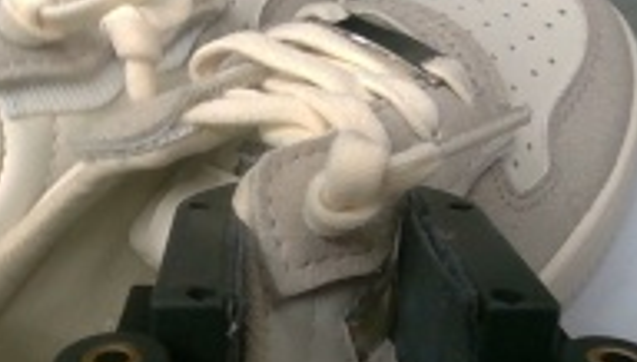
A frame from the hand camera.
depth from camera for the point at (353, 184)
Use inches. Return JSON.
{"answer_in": 3.6}
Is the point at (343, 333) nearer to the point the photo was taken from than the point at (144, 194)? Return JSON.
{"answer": true}
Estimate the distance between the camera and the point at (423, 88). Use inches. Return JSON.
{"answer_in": 4.2}
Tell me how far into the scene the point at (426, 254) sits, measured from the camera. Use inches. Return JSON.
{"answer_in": 3.4}
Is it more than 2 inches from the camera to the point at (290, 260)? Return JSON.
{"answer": true}
